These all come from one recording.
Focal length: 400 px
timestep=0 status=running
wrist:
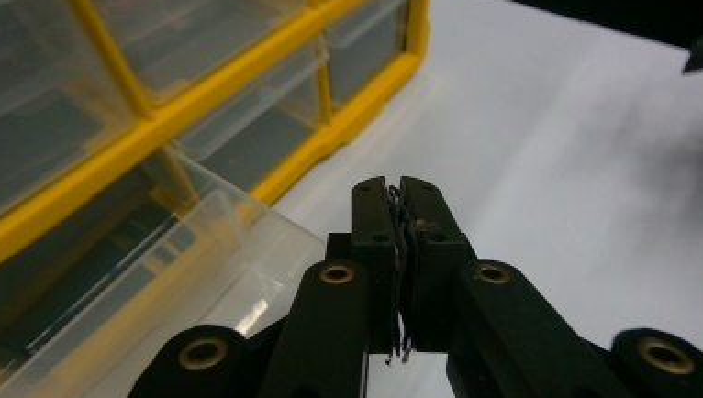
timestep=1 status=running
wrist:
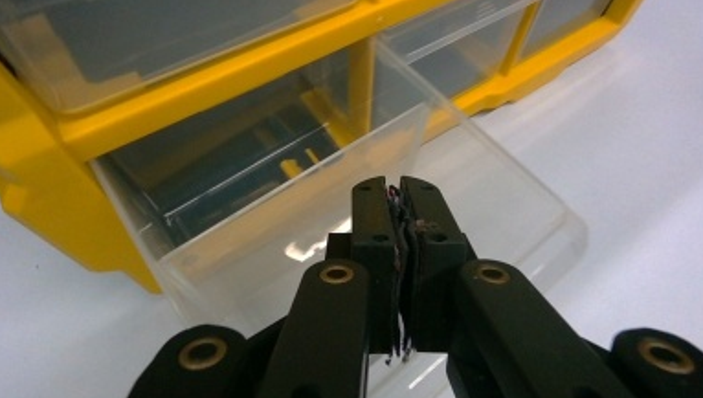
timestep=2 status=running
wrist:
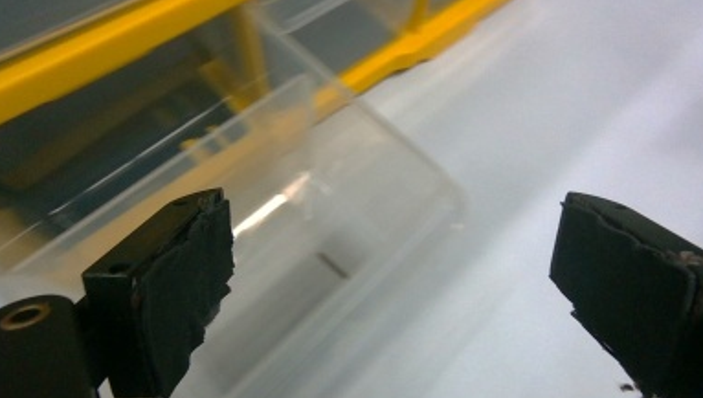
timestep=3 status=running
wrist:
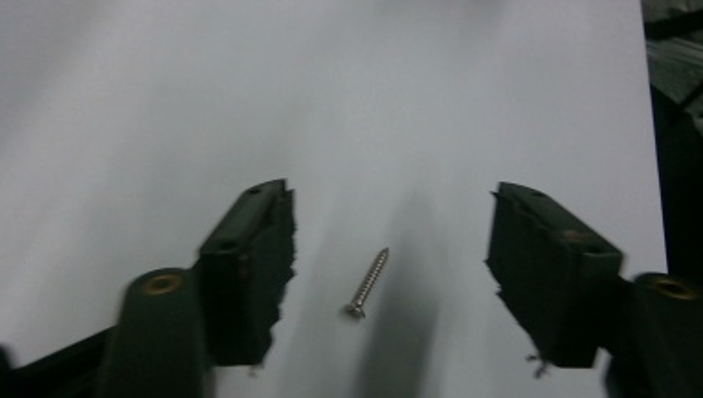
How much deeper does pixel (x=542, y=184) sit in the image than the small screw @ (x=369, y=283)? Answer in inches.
Roughly 1.0 in.
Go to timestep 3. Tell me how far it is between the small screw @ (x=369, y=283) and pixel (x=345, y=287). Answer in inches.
Roughly 0.3 in.
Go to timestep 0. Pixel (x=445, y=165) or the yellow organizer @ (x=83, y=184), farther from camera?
Pixel (x=445, y=165).
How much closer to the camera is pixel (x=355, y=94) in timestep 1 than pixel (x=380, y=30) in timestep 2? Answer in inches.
1.5 in.
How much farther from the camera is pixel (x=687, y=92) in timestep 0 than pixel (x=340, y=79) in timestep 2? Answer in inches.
4.6 in.
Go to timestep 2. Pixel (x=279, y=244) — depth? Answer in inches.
Roughly 8.7 in.
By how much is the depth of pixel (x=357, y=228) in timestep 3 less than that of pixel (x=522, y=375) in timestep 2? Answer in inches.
2.5 in.
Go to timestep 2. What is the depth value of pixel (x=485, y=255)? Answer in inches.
Roughly 9.0 in.
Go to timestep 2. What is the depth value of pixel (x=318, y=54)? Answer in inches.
Roughly 8.5 in.
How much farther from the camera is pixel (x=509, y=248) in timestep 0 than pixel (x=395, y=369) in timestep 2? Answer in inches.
3.1 in.
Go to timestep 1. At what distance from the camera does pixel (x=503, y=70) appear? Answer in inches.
Roughly 10.7 in.
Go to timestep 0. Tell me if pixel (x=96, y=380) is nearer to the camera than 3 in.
No.
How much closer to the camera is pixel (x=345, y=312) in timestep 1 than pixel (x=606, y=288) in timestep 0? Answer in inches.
7.6 in.
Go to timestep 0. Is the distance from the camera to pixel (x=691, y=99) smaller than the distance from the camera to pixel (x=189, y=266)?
No.
